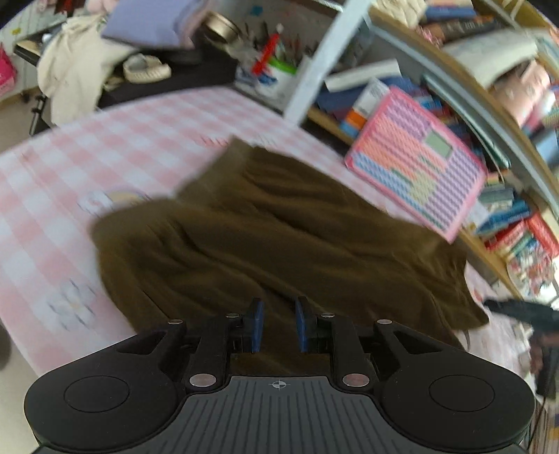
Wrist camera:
Prompt: Distance of the pink checked tablecloth at x=70, y=168 from the lens?
A: 14.6 inches
B: 8.2 inches
Response: B

Prompt: How far back from the lens is the spot at pixel x=422, y=104?
A: 40.2 inches
B: 8.6 inches
C: 4.0 inches
D: 18.6 inches
Response: D

Prompt: depth from camera for the pen holder at x=276, y=73
A: 12.1 inches
B: 37.2 inches
C: 21.2 inches
Response: C

Prompt: How far are the spot at pixel x=147, y=285 and the pen holder at x=276, y=73 from each other?
A: 22.8 inches
B: 12.4 inches
Response: A

Prompt: From where this photo was taken, how far away is the spot at pixel x=287, y=94?
A: 7.5 inches
B: 4.4 inches
C: 13.1 inches
D: 22.7 inches
Response: D

Prompt: Can you tell how far the spot at pixel x=147, y=285 is from the camera?
A: 2.5 inches
B: 6.5 inches
C: 1.6 inches
D: 4.1 inches
Response: B

